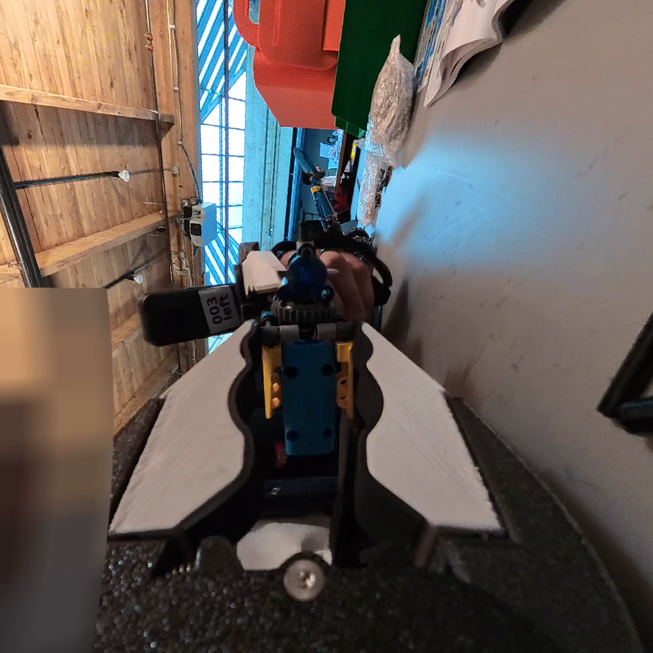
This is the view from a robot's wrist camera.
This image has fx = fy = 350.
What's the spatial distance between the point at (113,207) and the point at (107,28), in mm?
I get 1742 mm.

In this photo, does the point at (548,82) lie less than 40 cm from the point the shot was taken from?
yes

